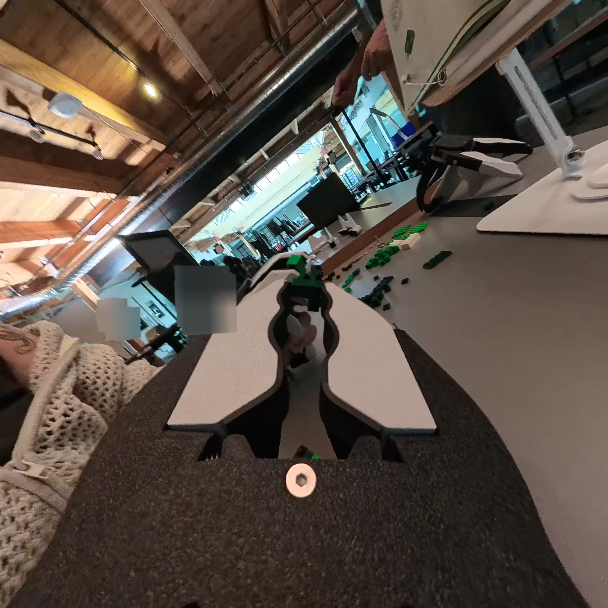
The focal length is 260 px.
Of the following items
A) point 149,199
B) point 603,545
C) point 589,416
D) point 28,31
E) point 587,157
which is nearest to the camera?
point 603,545

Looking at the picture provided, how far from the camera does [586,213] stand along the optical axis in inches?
8.24

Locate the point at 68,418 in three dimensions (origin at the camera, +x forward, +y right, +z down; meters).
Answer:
(0.257, -0.238, 0.116)

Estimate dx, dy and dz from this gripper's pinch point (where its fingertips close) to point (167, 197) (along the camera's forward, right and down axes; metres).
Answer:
(4.562, -2.509, -1.956)

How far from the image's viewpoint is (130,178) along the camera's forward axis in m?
4.873

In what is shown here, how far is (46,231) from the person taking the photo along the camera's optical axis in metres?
4.225

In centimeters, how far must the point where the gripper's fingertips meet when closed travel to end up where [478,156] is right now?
41.5

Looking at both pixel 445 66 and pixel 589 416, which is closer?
pixel 589 416

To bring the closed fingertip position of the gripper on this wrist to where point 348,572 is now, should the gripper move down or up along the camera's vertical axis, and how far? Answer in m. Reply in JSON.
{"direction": "down", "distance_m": 0.051}

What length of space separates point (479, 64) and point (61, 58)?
407.3 cm

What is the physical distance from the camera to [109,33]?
2.598 m

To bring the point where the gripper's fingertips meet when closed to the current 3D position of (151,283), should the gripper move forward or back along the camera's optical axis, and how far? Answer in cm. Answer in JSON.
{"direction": "forward", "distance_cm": 10.8}

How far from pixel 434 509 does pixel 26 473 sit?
1.026ft

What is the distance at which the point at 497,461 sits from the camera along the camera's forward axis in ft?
0.185

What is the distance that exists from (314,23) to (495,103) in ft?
17.000

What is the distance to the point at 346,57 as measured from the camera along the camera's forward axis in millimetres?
4352

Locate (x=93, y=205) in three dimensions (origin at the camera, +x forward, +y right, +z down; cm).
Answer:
(478.1, -394.4, -184.3)

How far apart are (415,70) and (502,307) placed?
300 mm

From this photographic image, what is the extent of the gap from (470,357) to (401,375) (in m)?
0.128

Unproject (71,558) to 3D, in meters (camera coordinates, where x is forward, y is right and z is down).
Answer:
(0.043, -0.039, 0.043)

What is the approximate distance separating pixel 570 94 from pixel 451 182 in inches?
192.04

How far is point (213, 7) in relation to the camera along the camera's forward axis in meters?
3.083

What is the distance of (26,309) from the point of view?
178.08 inches

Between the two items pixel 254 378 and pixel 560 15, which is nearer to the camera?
pixel 254 378

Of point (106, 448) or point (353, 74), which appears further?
point (353, 74)

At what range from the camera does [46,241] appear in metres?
4.078

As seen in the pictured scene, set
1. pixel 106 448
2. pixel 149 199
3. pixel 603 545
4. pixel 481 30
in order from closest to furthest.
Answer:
pixel 106 448 → pixel 603 545 → pixel 481 30 → pixel 149 199
